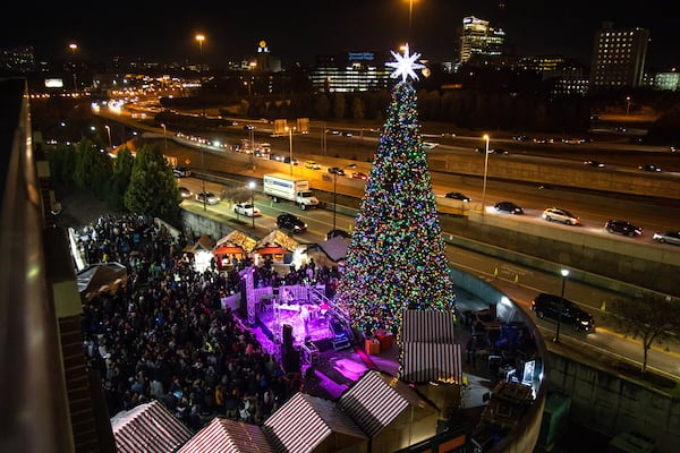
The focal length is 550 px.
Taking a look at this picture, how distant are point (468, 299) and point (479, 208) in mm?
12589

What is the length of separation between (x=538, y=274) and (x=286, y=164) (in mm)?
31507

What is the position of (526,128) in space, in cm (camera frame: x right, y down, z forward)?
(2385, -1254, 7000)

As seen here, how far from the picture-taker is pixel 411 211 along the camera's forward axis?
16.4 meters

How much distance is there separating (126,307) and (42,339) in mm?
17633

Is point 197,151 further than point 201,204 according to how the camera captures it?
Yes

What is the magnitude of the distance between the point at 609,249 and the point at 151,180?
27735 millimetres

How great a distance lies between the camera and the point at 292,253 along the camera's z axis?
24703 mm

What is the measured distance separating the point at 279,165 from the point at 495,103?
34.1 metres

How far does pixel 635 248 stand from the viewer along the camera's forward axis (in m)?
25.0

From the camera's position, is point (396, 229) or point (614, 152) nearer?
point (396, 229)

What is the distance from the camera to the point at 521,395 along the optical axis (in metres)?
12.7

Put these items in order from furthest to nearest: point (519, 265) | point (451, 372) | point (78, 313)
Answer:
point (519, 265) > point (451, 372) > point (78, 313)

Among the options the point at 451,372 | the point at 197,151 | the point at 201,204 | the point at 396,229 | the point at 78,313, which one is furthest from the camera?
the point at 197,151

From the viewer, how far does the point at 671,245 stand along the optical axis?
84.6 ft

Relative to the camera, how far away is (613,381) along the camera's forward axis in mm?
16766

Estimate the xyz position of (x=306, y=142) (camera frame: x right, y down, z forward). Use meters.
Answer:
(-4.07, -10.27, 66.56)

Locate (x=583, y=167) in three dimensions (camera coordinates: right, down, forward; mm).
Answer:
(17799, -4356, 40062)

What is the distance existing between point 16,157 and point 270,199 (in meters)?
42.0

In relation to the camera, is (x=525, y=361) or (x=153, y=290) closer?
(x=525, y=361)

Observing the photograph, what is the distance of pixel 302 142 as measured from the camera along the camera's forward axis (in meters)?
66.8

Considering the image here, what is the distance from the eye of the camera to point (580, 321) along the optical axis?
1998 centimetres

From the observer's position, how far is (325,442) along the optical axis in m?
8.61
